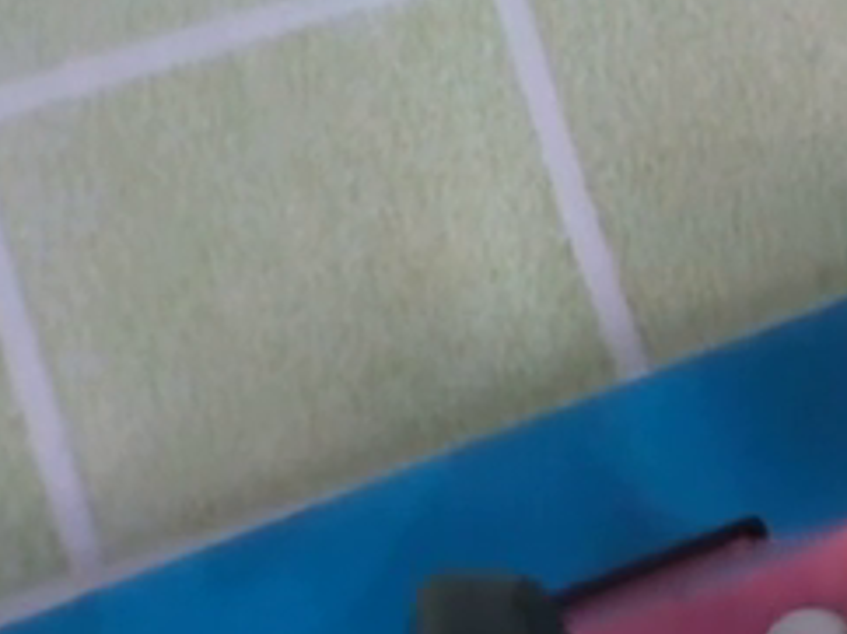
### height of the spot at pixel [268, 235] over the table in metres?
0.000 m

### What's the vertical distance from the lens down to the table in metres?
0.176 m

